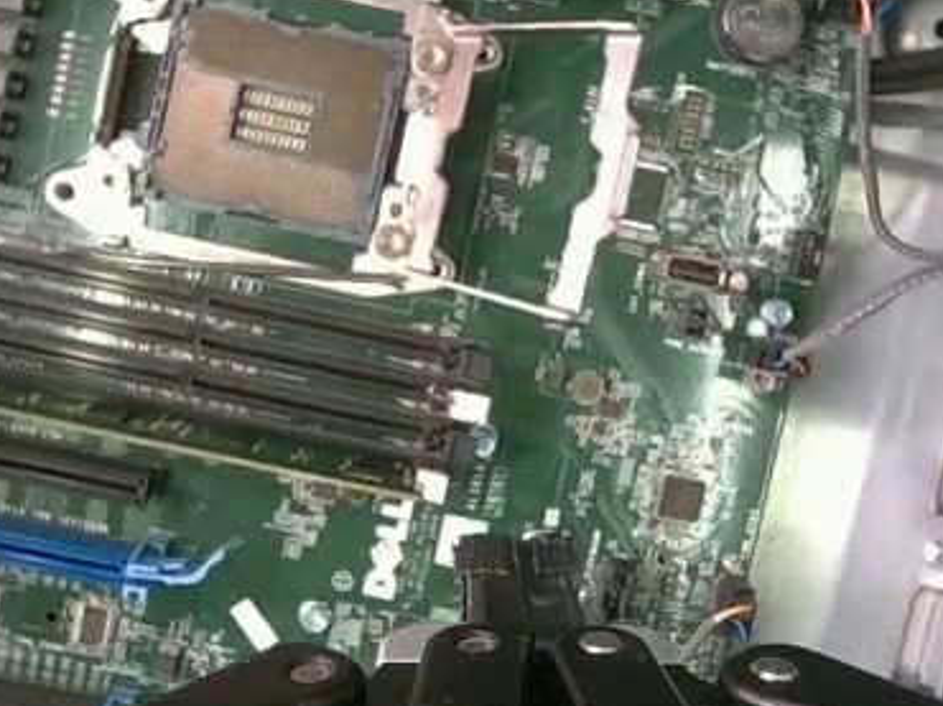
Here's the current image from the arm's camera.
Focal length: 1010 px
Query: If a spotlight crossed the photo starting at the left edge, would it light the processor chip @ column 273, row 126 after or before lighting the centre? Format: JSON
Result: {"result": "before"}
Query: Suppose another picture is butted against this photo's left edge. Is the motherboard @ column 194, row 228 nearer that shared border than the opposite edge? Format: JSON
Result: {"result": "yes"}
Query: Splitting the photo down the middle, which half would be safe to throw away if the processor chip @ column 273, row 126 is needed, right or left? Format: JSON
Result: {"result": "right"}
